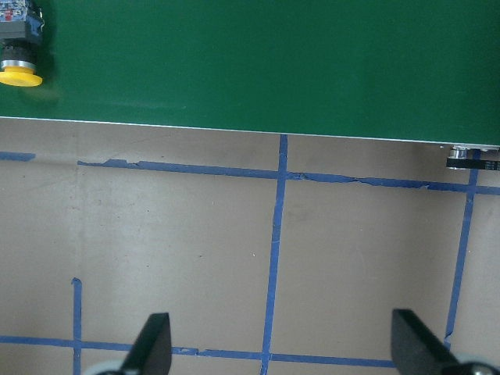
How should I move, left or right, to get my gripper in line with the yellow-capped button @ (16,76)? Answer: Left.
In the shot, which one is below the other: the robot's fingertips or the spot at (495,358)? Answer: The spot at (495,358).
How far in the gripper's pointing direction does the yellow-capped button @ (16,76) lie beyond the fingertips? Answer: 0.196 meters.
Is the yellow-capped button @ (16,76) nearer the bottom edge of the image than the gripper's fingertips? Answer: No.
